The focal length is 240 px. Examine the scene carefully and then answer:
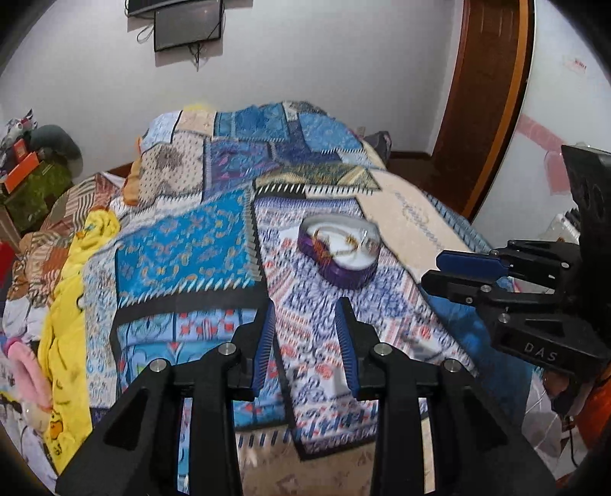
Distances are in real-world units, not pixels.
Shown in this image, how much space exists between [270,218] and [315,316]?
15.5cm

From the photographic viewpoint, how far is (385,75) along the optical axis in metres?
1.363

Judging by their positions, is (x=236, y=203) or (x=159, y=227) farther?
(x=236, y=203)

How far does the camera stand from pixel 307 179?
15.37 inches

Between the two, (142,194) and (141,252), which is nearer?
(141,252)

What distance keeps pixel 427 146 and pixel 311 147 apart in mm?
1918

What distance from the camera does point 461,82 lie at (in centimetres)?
130.6

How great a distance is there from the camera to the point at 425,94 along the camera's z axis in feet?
5.097

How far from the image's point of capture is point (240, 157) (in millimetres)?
590

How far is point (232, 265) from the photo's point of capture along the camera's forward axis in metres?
0.264

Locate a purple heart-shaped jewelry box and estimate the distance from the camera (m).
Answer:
(340, 252), 0.256 m

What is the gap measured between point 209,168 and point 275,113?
0.358m

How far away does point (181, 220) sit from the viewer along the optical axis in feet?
1.023

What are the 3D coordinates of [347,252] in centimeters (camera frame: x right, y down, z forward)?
(4.6, 0.7, 25.8)

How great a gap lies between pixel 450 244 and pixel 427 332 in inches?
7.71

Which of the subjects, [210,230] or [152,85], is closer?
[210,230]

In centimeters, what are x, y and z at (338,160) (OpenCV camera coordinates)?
(9.9, -26.3, 68.6)

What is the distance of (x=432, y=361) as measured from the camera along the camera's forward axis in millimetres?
177
